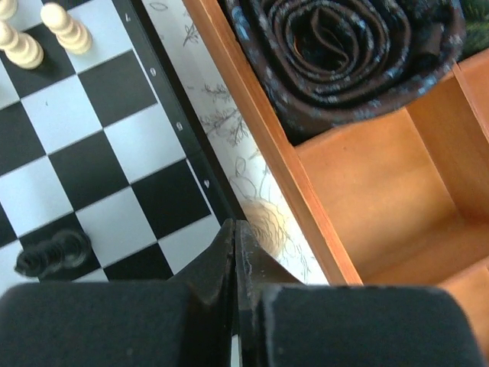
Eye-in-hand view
1. How far away from the viewer does the black pawn at <63, 251> sit? Tell me briefly.
Maybe 14.9 centimetres.
2. Width of the black pawn at <63, 251> please. Answer in a sentence.
It measures about 1.5 centimetres.
3. Tell me the distance between the camera and the cloth at <348, 56>. Tell me briefly.
16.2 centimetres from the camera.
4. depth of the board at <83, 154>
Tell me briefly.
17.2 centimetres from the camera.
